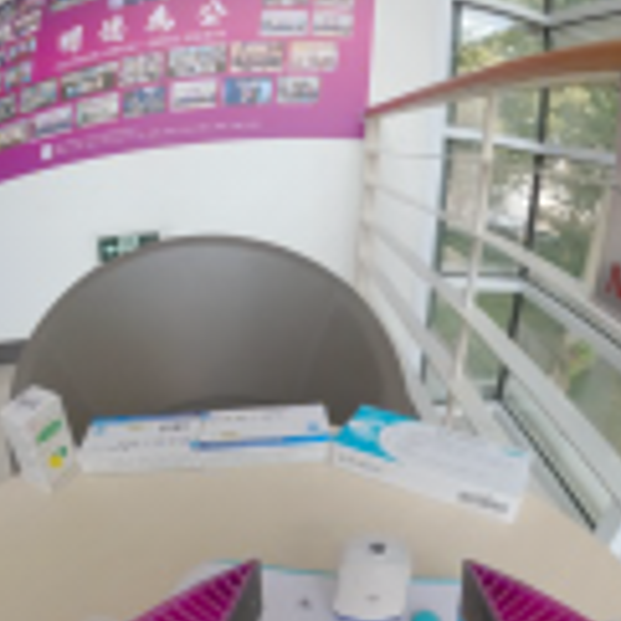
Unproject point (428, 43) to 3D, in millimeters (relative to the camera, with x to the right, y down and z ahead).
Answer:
(500, -1318, 1820)

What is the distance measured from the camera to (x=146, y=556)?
0.259 metres

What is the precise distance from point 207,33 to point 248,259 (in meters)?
1.443

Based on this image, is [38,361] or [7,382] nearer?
[38,361]

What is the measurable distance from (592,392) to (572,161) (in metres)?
1.133

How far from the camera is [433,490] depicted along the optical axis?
311 millimetres

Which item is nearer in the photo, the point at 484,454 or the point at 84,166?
the point at 484,454

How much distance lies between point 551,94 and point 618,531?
2.148m

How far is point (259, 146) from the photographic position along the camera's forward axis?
1.962 metres

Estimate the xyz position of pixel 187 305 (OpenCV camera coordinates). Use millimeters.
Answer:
(-273, -19, 976)

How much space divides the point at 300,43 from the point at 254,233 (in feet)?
3.099

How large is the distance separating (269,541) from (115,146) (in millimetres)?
2085

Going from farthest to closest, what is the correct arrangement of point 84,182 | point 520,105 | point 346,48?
point 520,105 → point 84,182 → point 346,48

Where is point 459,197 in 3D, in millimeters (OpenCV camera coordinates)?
(764, -627, 2257)

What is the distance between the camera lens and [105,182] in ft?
6.380

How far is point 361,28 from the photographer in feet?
5.813

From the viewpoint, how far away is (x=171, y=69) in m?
1.777

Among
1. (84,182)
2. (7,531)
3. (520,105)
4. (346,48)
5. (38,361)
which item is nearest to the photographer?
(7,531)

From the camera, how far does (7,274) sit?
202.5 cm

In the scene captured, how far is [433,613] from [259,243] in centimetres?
89.6

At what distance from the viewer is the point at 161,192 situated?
200.1cm

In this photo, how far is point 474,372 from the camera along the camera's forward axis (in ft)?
8.734

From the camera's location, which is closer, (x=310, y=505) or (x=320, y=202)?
(x=310, y=505)
